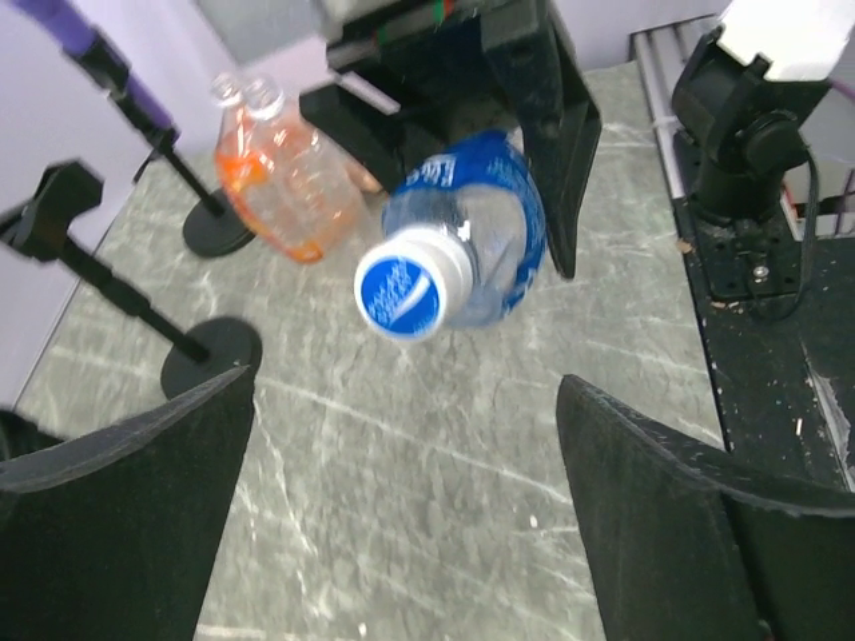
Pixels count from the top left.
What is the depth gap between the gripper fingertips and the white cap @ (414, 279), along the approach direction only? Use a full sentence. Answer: Along the gripper's pointing direction, the white cap @ (414, 279) lies ahead of the fingertips by 0.8in.
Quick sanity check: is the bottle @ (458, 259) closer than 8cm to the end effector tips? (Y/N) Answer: Y.
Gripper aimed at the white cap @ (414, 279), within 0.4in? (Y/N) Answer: N.
